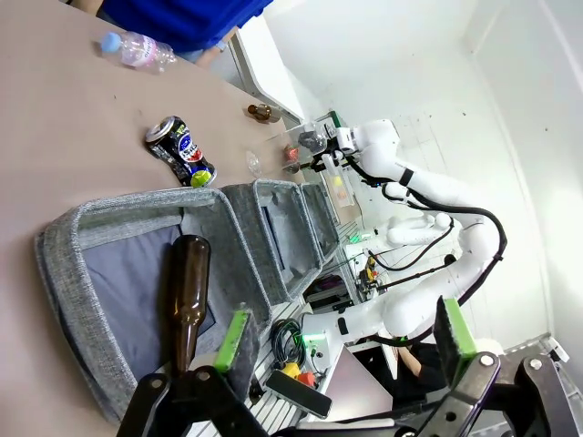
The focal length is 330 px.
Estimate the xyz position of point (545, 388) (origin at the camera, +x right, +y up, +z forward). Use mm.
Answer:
(77, -50, 70)

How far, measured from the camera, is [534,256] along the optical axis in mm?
3144

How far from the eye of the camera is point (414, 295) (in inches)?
36.27

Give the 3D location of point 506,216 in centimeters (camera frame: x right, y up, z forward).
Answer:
(247.0, 8.4, 326.1)

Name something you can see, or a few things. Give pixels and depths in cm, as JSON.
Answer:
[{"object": "dark can", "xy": [181, 150], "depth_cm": 49.5}]

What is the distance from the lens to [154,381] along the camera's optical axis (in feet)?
0.31

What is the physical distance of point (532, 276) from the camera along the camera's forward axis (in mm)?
3173

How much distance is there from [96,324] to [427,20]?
141.22 inches

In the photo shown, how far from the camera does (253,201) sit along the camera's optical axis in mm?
538

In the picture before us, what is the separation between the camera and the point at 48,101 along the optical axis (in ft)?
1.02

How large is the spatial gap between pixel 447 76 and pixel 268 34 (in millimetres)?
2666

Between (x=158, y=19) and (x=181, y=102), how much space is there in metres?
0.21

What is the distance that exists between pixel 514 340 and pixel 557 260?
118.8 cm

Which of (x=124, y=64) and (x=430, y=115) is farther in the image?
(x=430, y=115)

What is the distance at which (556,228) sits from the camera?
8.919 ft

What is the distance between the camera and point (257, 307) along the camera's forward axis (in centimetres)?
49.8

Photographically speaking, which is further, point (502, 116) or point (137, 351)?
point (502, 116)

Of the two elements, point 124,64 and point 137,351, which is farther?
point 124,64
